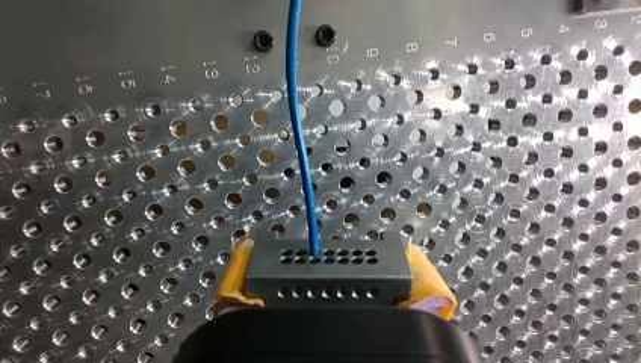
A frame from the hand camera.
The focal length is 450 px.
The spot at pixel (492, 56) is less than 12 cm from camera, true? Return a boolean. false
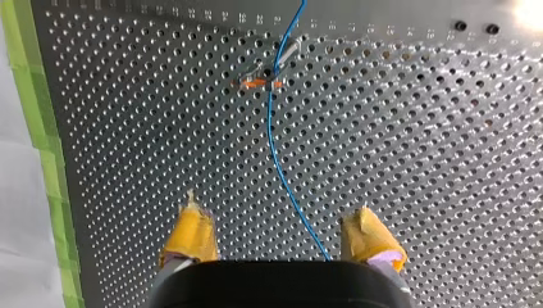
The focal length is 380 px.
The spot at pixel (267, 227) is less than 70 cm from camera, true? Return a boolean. true
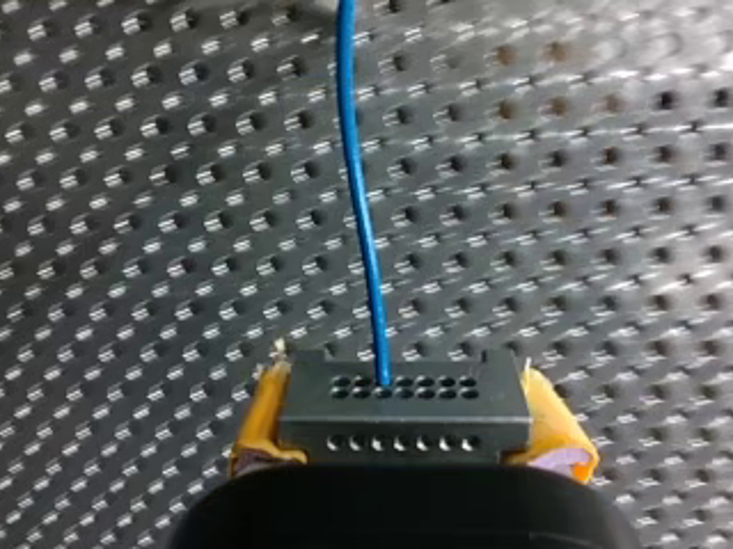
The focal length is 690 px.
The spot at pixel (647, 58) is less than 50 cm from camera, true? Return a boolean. true
